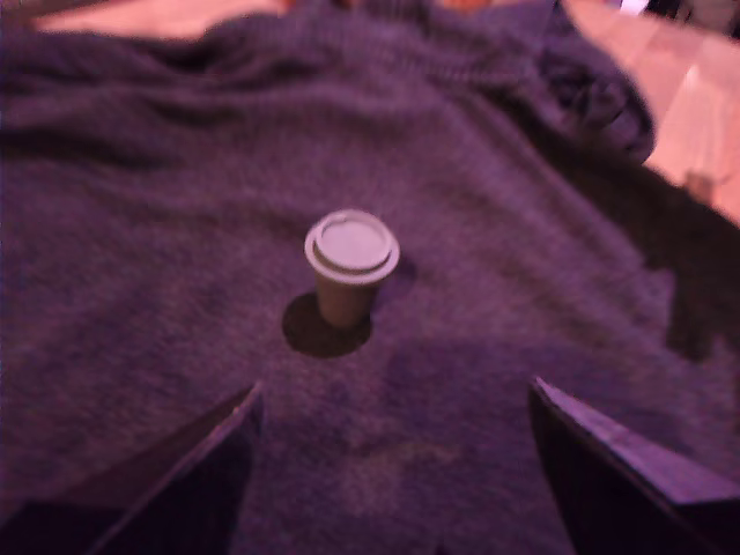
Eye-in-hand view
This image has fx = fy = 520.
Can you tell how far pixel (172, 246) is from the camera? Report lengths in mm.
The camera is 234 millimetres from pixel (172, 246).
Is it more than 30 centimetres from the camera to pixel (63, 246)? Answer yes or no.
no
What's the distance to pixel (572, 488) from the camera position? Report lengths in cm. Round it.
Estimated at 10 centimetres.
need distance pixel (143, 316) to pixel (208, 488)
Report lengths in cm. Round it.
~13 centimetres
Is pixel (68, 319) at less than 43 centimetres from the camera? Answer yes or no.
yes
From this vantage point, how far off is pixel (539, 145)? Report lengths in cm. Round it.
Looks like 29 centimetres.
